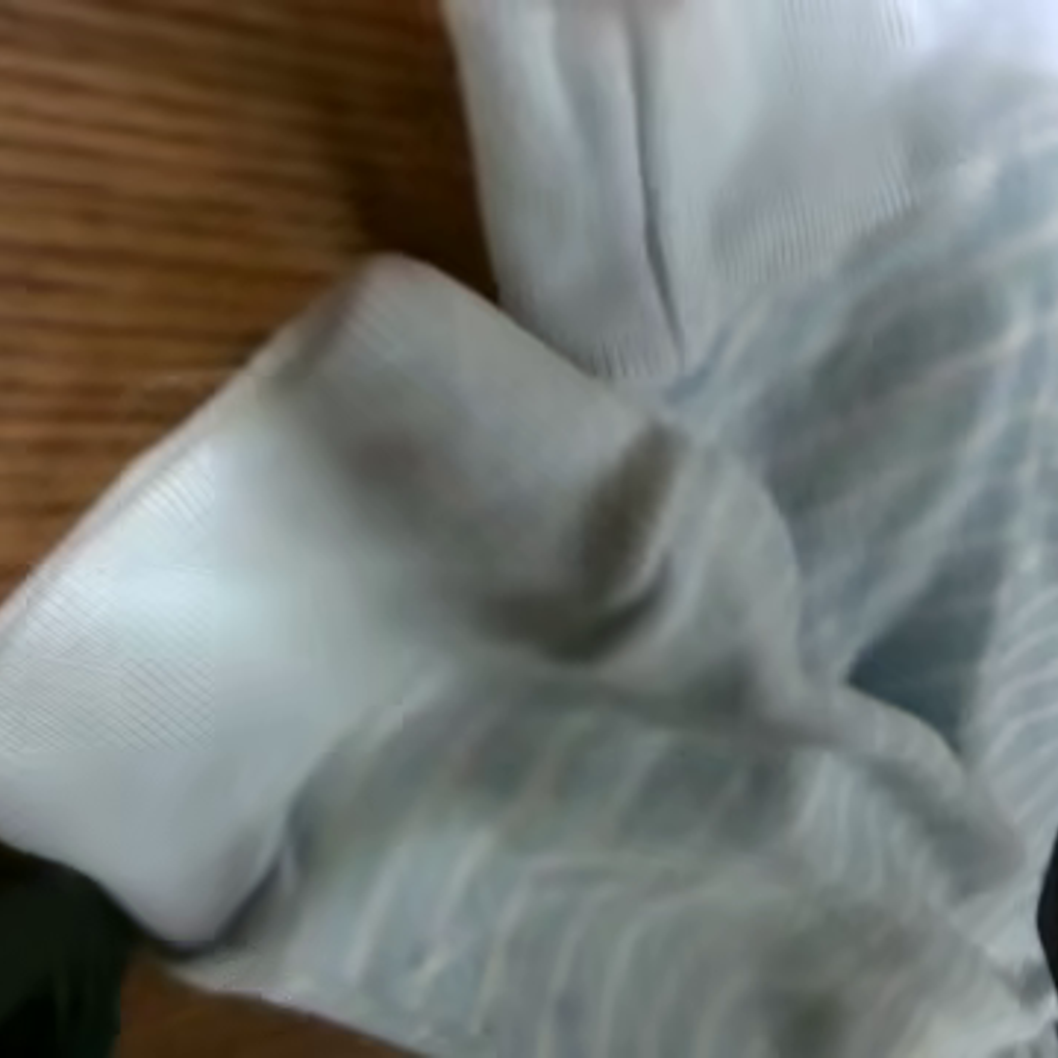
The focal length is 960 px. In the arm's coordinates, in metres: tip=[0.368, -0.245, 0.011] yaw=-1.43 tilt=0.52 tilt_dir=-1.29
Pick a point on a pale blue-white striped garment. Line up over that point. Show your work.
Pale blue-white striped garment: pixel (548, 686)
Going straight down, the gripper lands at: (505, 769)
Gap right in the image: about 0.005 m
Gap up in the image: about 0.010 m
Image right, in the arm's axes = (cos(yaw), sin(yaw)) = (cos(-1.43), sin(-1.43)) = (0.140, -0.990)
Image up, in the arm's axes = (-sin(yaw), cos(yaw)) = (0.990, 0.140)
Move = gap right * image right + gap up * image up = 0.005 * (0.140, -0.990) + 0.010 * (0.990, 0.140) = (0.011, -0.004) m
Target = tip + move = (0.368, -0.245) + (0.011, -0.004) = (0.379, -0.249) m
Length of the move = sqrt(0.011^2 + (-0.004)^2) = 0.012 m
Lined up before the move (within 0.02 m)? 0.012 < 0.02, so yes
